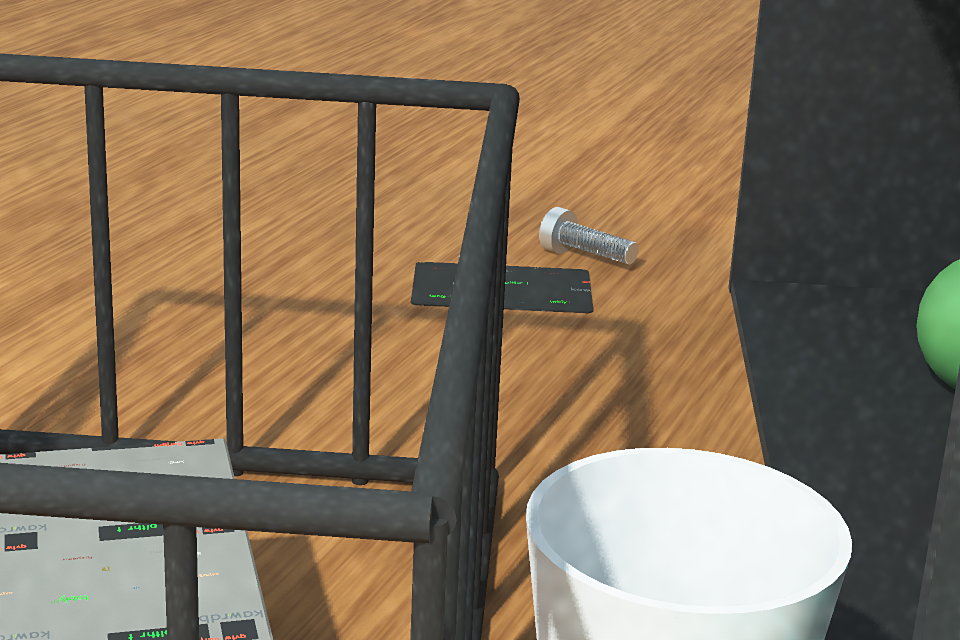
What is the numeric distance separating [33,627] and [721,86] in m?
0.835

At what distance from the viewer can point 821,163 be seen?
79.8cm

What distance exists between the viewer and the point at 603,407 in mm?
704

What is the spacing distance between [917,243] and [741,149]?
24.7cm

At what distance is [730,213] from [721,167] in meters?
0.081

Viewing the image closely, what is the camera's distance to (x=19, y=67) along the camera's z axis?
57.7 centimetres

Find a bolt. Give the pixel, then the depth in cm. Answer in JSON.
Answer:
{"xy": [570, 234], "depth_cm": 85.3}

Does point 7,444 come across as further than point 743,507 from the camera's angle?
Yes

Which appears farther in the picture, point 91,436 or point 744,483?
point 91,436

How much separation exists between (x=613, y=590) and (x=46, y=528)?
16.5 cm

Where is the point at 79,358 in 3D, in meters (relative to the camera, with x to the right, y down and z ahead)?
(-0.171, 0.016, 0.725)

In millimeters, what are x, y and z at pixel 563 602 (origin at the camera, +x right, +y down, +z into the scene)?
(20, 69, 416)

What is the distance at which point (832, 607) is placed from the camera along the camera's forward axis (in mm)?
422

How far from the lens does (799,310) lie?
2.594ft

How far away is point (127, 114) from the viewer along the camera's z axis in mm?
1052

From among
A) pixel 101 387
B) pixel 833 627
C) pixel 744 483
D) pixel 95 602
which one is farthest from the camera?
pixel 101 387

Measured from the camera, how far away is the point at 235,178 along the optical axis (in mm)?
590

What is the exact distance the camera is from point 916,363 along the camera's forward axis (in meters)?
0.741
